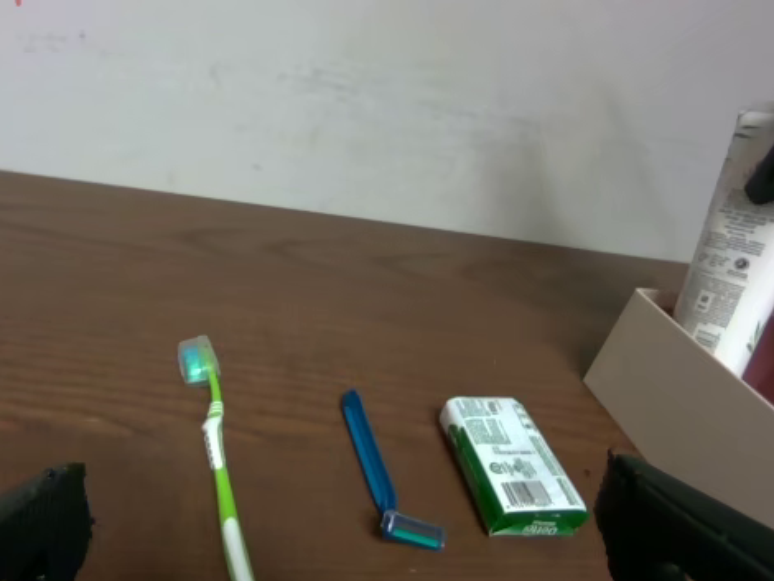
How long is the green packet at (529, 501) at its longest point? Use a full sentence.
Lengthwise, the green packet at (529, 501) comes in at around 8.4 centimetres.
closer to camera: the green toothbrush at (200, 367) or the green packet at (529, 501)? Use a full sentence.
Out of the green toothbrush at (200, 367) and the green packet at (529, 501), closest to the camera is the green packet.
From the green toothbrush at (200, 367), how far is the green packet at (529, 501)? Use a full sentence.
The estimated distance from the green packet at (529, 501) to the green toothbrush at (200, 367) is 21.0 centimetres.
